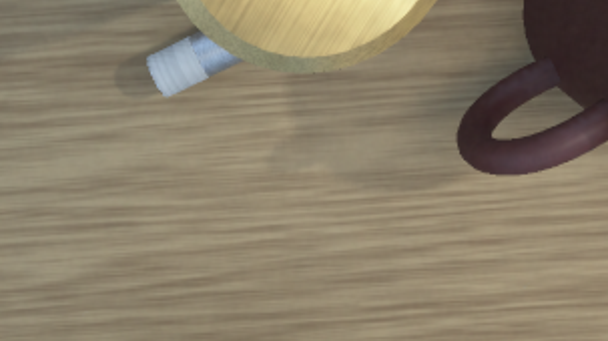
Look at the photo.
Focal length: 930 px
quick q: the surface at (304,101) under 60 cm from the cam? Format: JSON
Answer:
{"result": true}
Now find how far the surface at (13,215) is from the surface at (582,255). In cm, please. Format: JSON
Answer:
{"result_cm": 20.1}
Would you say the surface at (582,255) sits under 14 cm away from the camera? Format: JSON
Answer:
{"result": false}
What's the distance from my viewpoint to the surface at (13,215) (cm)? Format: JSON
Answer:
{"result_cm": 31.4}
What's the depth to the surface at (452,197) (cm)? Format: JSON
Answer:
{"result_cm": 32.6}
